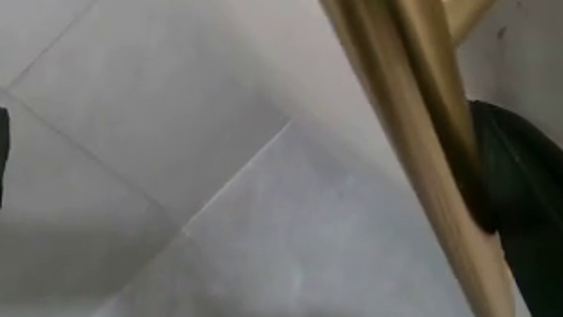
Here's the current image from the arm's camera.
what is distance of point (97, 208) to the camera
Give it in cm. 80.7 cm
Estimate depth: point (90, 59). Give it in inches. 25.4 in
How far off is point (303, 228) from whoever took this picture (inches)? 32.7 in
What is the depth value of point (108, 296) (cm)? 94.4 cm
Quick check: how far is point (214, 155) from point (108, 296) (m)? 0.302 m
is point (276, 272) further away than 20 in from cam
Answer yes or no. yes
